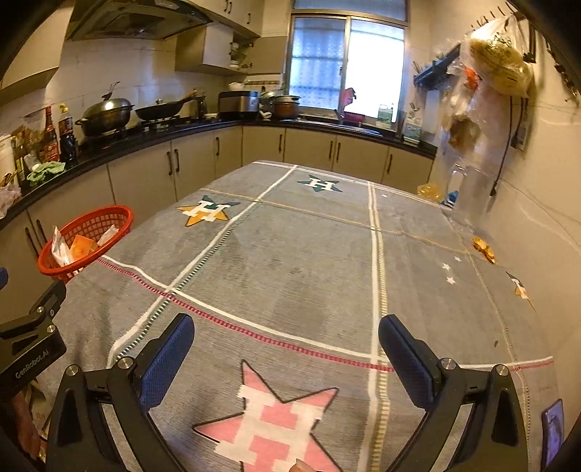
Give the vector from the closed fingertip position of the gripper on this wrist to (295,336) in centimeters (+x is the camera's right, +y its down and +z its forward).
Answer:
(0.6, 3.6, 5.1)

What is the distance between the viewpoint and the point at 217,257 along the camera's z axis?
252 mm

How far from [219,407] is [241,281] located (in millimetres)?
131

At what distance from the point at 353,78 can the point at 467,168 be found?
5.973ft

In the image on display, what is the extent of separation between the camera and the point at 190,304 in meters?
0.193

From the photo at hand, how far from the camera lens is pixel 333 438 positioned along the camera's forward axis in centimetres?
10.8

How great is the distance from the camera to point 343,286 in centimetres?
23.4

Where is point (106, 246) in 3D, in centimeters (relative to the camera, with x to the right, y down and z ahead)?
(-24.5, -0.6, 23.0)

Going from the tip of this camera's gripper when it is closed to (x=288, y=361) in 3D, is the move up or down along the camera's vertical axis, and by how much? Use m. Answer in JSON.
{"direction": "down", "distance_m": 0.051}

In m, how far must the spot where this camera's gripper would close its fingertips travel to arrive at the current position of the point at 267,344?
0.060

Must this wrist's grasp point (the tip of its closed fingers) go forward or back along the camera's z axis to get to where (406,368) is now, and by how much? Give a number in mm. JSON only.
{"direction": "back", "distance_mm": 58}

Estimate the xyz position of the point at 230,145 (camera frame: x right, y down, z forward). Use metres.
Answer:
(-0.408, -0.763, 1.443)

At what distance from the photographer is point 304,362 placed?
0.160 m

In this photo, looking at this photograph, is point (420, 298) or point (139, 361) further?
point (420, 298)

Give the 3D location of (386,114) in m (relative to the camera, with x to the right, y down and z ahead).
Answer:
(0.893, -1.208, 1.562)

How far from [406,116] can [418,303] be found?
1.897 meters

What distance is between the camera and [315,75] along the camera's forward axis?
1.664 metres

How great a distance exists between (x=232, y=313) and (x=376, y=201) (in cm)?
39.2

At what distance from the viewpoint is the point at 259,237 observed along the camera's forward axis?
0.294 meters

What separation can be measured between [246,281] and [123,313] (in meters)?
0.134

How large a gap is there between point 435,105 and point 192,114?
75.80 inches

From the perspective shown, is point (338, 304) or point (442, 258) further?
point (442, 258)

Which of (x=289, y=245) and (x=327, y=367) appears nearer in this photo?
(x=327, y=367)

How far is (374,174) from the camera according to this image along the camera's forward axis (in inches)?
55.22

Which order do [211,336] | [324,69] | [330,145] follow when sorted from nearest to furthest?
[211,336]
[330,145]
[324,69]

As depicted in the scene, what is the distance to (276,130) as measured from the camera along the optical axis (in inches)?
57.19

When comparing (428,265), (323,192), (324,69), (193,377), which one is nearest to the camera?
(193,377)
